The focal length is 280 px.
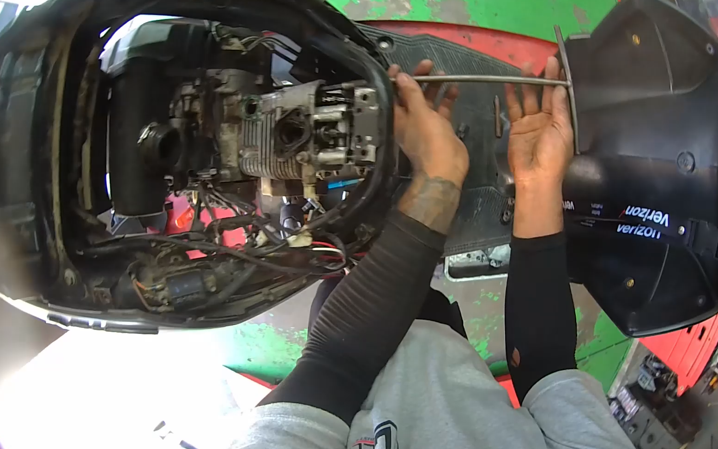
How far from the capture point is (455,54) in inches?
16.97

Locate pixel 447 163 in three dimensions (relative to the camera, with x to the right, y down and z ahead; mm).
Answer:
(91, -62, 278)

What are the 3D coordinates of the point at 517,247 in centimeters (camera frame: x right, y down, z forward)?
(19.3, 3.1, 30.8)

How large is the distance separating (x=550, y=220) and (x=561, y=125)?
11.1 centimetres

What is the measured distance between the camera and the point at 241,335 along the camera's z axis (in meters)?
1.53

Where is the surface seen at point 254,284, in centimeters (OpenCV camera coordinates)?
(-12.2, 7.0, 30.9)

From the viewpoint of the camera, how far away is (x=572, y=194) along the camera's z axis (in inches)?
13.75

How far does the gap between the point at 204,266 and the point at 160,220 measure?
2.680 ft

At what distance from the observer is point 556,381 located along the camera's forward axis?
0.22 m

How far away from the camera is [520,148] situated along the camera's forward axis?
0.943 ft

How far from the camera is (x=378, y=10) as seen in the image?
3.407 feet

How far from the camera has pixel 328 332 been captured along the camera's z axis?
0.932 ft

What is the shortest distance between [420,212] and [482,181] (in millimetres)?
270

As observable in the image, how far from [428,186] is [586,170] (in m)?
0.25

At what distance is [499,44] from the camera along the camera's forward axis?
632 millimetres

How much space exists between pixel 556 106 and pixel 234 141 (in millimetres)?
435

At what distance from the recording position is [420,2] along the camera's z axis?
1009mm
